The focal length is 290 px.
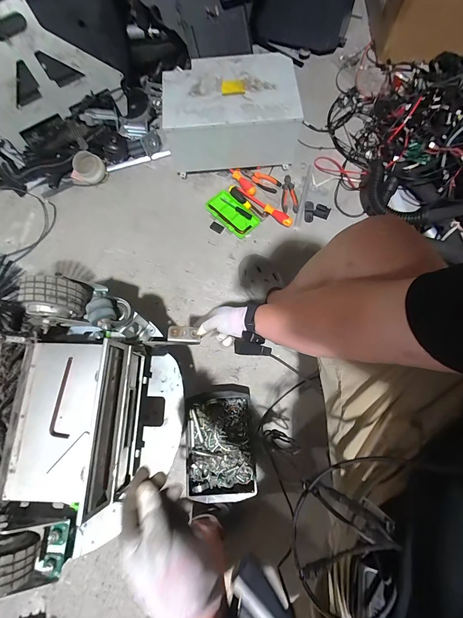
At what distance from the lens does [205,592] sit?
0.27 m

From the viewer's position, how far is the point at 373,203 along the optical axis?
3.135ft

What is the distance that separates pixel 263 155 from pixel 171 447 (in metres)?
0.96

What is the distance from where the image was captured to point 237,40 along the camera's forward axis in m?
1.04

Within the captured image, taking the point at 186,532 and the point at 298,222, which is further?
the point at 298,222

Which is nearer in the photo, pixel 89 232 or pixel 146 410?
pixel 146 410

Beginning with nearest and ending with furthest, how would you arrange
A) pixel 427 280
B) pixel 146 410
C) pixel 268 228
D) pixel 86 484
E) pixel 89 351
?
1. pixel 427 280
2. pixel 86 484
3. pixel 89 351
4. pixel 146 410
5. pixel 268 228

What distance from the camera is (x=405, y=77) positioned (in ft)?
3.79

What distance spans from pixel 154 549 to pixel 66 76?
4.331 ft

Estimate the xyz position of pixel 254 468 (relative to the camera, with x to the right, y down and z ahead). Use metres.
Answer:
(0.060, 0.418, 0.765)

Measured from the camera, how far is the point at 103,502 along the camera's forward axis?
47.5cm

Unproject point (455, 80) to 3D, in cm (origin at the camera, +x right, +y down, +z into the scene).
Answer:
(78.4, -79.9, 102.2)

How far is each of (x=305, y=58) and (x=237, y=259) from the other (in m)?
0.94

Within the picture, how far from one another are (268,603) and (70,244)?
1085mm

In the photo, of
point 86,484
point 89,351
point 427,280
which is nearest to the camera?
point 427,280

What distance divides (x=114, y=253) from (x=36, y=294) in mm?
465

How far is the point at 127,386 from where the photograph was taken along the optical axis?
557 millimetres

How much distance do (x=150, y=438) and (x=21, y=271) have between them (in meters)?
0.45

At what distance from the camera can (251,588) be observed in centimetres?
28.4

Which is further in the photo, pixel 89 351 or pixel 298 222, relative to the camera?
pixel 298 222

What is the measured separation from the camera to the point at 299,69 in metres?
1.19

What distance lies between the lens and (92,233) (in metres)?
1.04

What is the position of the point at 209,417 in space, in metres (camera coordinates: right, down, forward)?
(-0.060, 0.297, 0.801)
